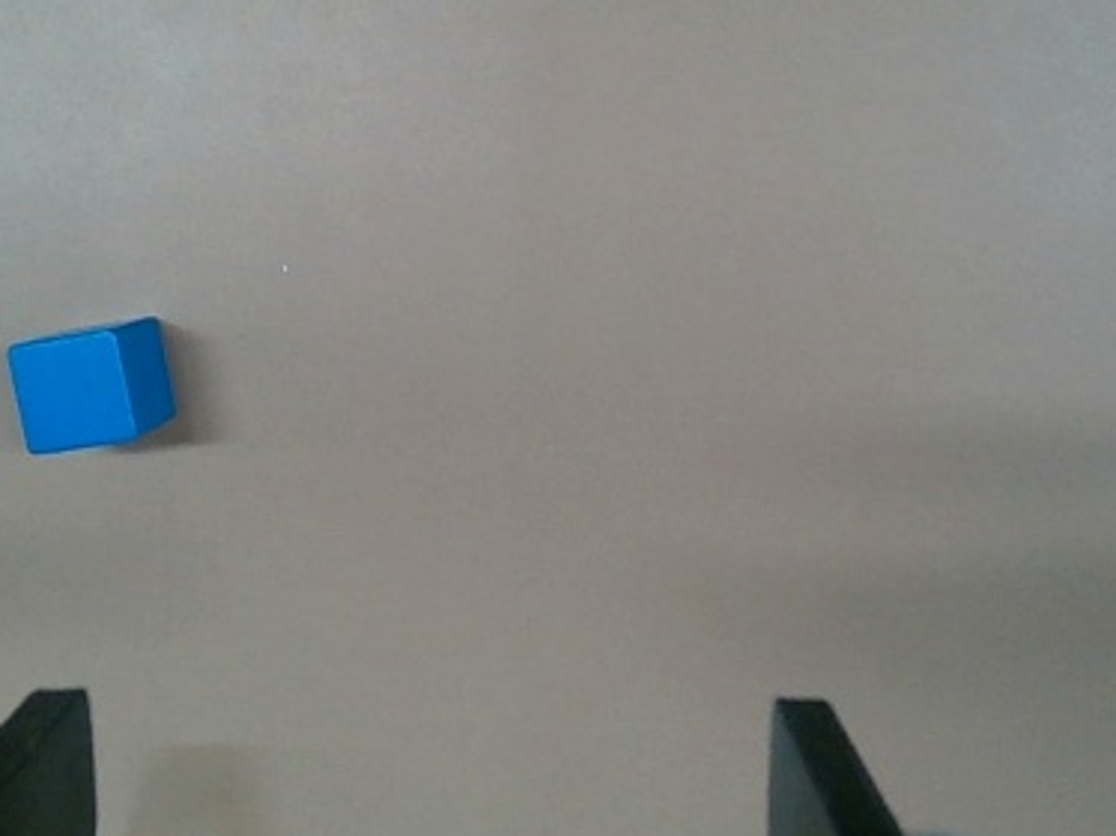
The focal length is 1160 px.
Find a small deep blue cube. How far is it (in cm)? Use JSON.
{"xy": [91, 389], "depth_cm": 49.0}
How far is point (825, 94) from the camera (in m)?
0.511
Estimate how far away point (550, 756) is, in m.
0.550
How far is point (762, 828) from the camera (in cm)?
54.8
